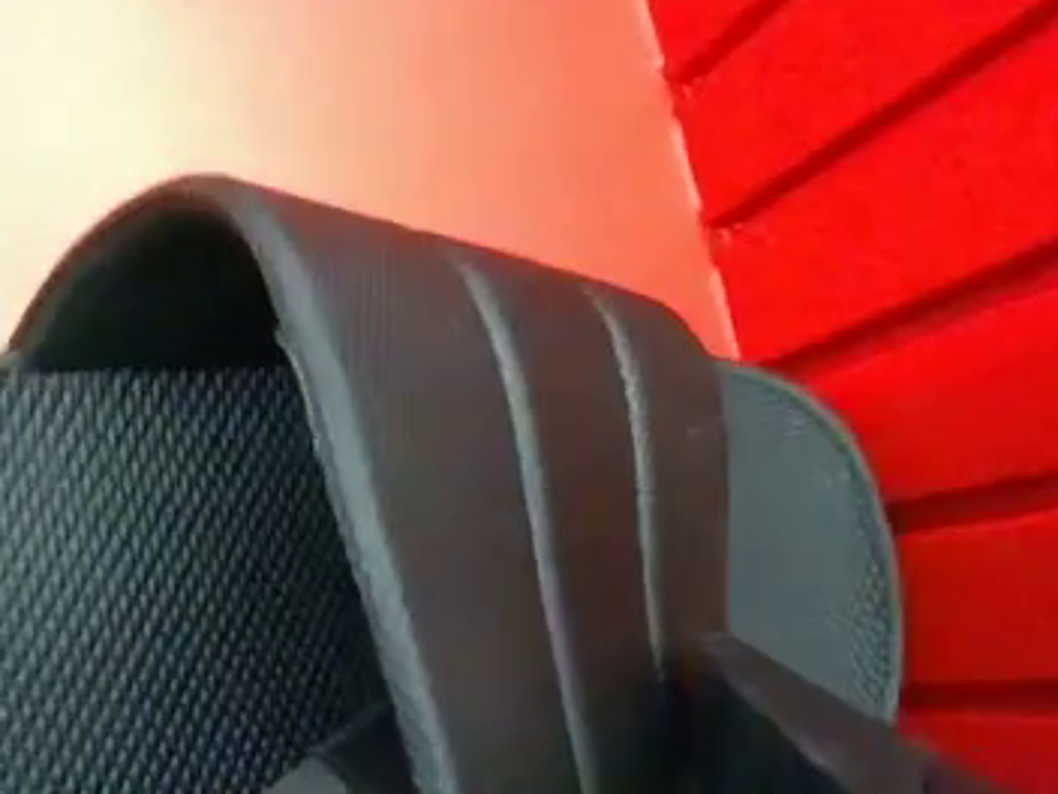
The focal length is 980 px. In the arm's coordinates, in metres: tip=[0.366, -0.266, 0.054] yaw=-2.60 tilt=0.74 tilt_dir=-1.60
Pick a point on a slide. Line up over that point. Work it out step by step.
Slide: pixel (491, 563)
Going straight down, the gripper lands at: (589, 671)
Offset right in the image ~ -0.024 m
Offset up in the image ~ 0.006 m
Image right, in the arm's axes = (cos(yaw), sin(yaw)) = (cos(-2.60), sin(-2.60)) = (-0.857, -0.516)
Image up, in the arm's axes = (-sin(yaw), cos(yaw)) = (0.516, -0.857)
Move = offset right * image right + offset up * image up = -0.024 * (-0.857, -0.516) + 0.006 * (0.516, -0.857) = (0.024, 0.007) m
Goal = tip + move = (0.366, -0.266) + (0.024, 0.007) = (0.390, -0.259) m
Length of the move = sqrt(0.024**2 + 0.007**2) = 0.025 m
Already lined up (within 0.02 m)? 0.025 >= 0.02, so no
